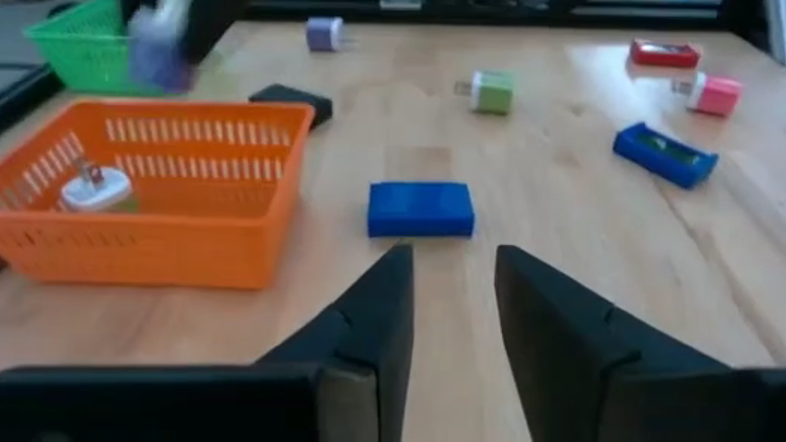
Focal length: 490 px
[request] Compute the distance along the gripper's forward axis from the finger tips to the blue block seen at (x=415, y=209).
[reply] About 16.5 centimeters, forward only.
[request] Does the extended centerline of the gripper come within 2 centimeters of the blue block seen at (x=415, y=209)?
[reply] No.
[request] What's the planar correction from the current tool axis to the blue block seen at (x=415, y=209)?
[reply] Shift 0.7 centimeters left and 5.9 centimeters down.
